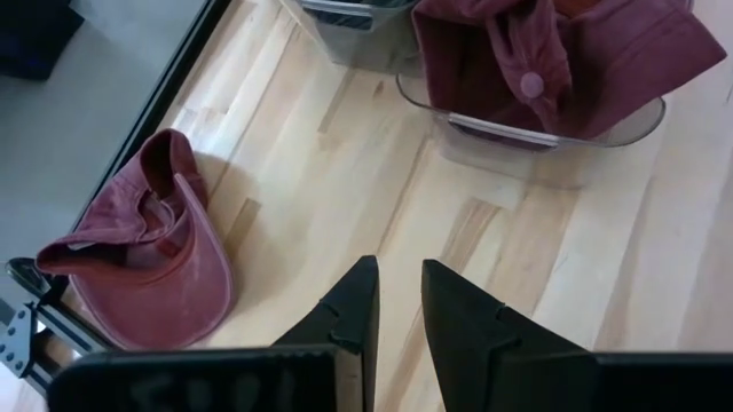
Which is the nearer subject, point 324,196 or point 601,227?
point 601,227

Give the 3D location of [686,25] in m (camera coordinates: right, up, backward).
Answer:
(0.182, 0.105, -0.210)

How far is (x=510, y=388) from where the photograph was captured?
5.4 cm

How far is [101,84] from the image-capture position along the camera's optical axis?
2066mm

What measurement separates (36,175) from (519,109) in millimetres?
2591

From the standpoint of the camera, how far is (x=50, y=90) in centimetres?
219.0

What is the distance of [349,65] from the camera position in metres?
0.417

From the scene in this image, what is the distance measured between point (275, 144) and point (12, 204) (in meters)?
2.426

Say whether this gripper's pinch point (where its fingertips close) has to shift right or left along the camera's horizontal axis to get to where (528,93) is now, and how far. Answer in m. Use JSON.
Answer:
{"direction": "right", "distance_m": 0.099}

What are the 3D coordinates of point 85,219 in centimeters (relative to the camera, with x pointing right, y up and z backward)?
(-33.7, -1.2, -43.5)

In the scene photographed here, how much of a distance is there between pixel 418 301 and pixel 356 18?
0.251 metres

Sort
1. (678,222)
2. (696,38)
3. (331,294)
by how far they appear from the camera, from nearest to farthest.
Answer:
(331,294)
(696,38)
(678,222)

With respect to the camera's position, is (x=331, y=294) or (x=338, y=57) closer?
(x=331, y=294)

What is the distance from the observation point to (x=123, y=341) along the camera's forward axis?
1.129ft

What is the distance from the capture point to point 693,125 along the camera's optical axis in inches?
11.74

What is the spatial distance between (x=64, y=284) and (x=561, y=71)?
57.1cm

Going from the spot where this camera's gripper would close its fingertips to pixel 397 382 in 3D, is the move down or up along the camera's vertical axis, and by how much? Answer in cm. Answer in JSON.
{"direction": "down", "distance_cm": 12.5}

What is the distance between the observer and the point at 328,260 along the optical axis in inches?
14.07

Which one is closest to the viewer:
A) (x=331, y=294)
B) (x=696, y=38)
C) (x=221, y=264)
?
(x=331, y=294)

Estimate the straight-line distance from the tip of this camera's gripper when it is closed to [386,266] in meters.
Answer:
0.232

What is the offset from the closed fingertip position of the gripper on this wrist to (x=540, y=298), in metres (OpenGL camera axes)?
(0.126, -0.052, -0.185)

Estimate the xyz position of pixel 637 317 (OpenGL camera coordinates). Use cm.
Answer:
(19.8, -8.0, -27.1)

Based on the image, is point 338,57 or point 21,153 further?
point 21,153

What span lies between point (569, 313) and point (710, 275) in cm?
10.0

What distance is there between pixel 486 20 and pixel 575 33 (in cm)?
6.4

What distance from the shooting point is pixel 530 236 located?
31.0 cm

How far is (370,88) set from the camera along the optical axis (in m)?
0.401
